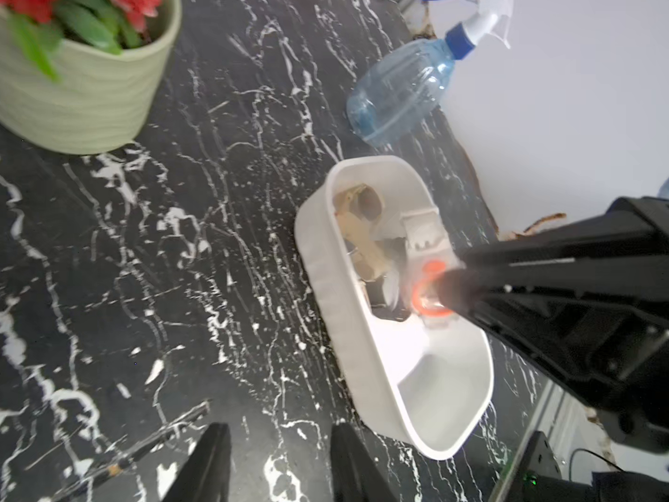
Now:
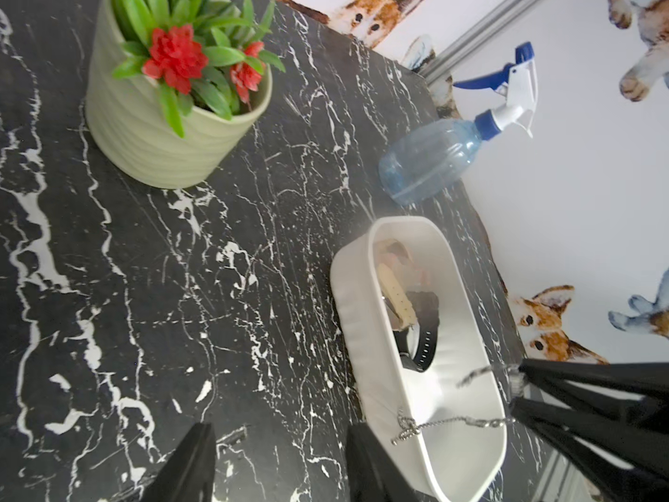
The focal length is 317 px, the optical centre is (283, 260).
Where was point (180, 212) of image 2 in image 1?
[108, 180]
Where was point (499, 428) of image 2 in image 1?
[486, 371]
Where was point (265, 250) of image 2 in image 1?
[217, 212]
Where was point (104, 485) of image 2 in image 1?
[43, 483]
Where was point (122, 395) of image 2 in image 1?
[56, 387]
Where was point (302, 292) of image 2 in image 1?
[264, 253]
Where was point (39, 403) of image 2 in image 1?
out of view
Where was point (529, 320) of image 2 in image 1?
hidden
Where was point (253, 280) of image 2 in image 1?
[204, 246]
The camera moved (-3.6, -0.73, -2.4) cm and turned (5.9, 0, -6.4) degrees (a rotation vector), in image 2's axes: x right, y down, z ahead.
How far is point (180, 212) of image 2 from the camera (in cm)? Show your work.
In image 1: (108, 180)
Lens distortion: small
Without the rotation = (108, 180) rotated by (-5.9, 0, 6.4) degrees = (120, 195)
Disparity in x = 120 − 180 = -60 px
Pixels from centre = 120 − 283 = -163 px
Depth = (focal length × move right − pixels from centre × move ahead) ÷ disparity = (317 × (-3.6) − (-163) × (-2.4)) ÷ (-60) = (-1141.2 − 391.2) ÷ (-60) = -1532.4 ÷ (-60) = 25.5 cm
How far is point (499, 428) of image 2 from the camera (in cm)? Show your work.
In image 1: (486, 371)
Lens distortion: small, but non-square pixels can throw off triangulation
Depth ≈ 32.8 cm
